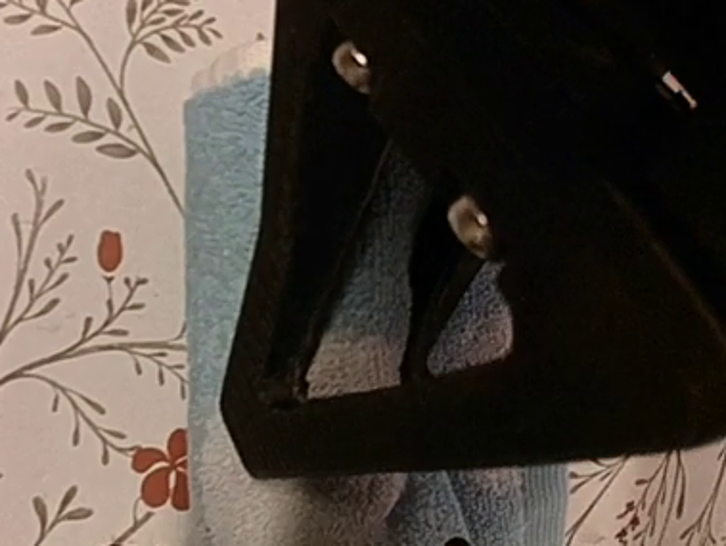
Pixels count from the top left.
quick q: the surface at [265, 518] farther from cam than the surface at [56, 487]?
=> No
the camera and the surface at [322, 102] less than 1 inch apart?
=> No
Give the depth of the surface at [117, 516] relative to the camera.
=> I'd say 5.0 inches.
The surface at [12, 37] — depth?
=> Somewhere near 4.8 inches.
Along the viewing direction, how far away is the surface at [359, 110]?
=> Its depth is about 2.9 inches.
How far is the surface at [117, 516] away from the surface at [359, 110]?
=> My estimate is 4.1 inches.
